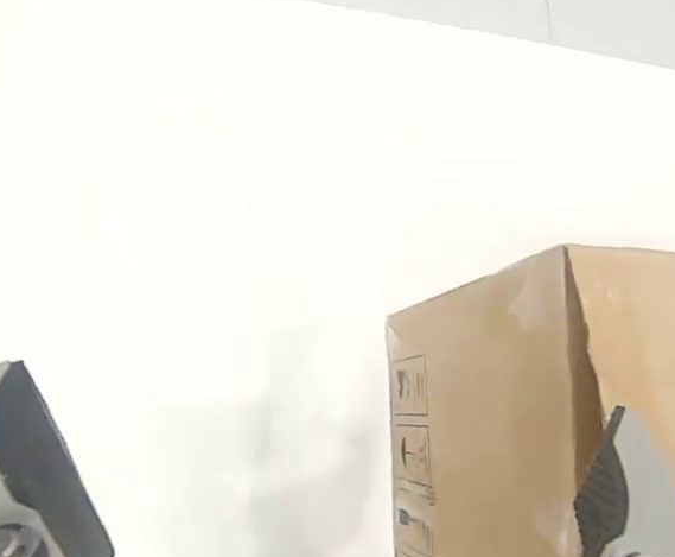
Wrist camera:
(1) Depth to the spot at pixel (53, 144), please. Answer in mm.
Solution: Close to 319 mm.
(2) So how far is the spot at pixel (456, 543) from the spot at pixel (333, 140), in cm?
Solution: Looks like 24.8 cm.
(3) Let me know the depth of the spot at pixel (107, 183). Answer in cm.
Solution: About 32.3 cm from the camera.
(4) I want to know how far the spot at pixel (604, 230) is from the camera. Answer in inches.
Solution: Maybe 16.9 in.
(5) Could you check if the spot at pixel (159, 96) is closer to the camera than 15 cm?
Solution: No.
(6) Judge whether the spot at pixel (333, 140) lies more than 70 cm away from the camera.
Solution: No.
